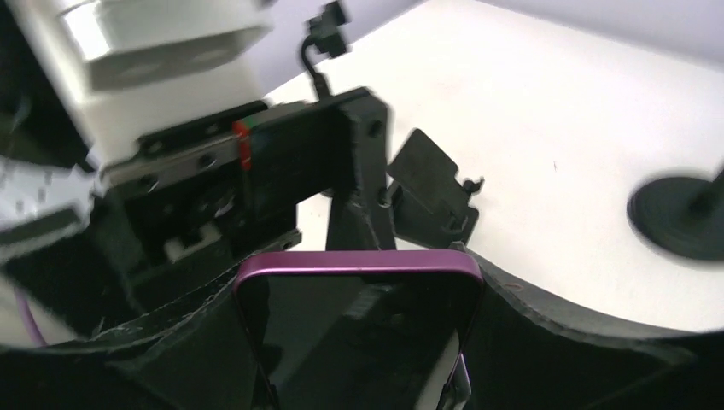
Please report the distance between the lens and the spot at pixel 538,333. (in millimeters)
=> 82 mm
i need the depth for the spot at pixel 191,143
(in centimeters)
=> 13.9 cm
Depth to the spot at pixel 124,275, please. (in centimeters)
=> 13.4 cm
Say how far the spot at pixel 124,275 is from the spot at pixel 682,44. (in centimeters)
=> 75.2 cm
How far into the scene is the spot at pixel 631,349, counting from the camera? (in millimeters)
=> 56 mm
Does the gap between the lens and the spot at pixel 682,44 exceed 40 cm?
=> yes
